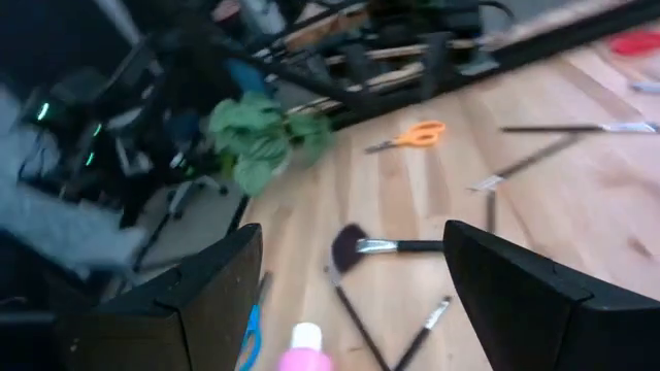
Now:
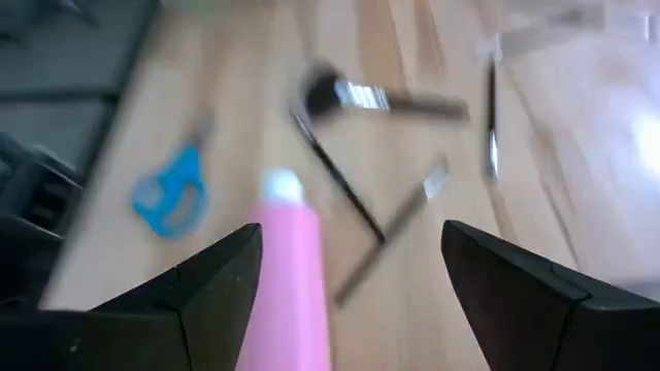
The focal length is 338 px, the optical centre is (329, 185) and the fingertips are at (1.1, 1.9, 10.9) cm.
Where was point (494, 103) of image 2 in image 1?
[493, 230]
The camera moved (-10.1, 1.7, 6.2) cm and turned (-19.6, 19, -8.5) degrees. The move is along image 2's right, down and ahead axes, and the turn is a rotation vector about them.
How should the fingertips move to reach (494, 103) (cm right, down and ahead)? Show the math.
Match in image 1: (493, 230)
Lens distortion: small
With the camera's turn undone = (493, 230) rotated by (19.6, -19, 8.5) degrees = (370, 128)
Disparity in x = 370 - 494 = -124 px
Pixels from centre = 370 - 329 = 41 px
Depth = (focal length × move right - pixels from centre × move ahead) / disparity = (338 × (-10.1) - 41 × 6.2) / (-124) = (-3413.8 - 254.2) / (-124) = -3668 / (-124) = 29.6 cm
Right of the camera ≈ 14.6 cm
Down from the camera ≈ -7.2 cm
From the fingertips = (right, down, depth) - fingertips = (14.6, -7.2, 29.6) - (1.1, 1.9, 10.9) = (13.5, -9.1, 18.7) cm
Would closing now pinch that exact spot? no
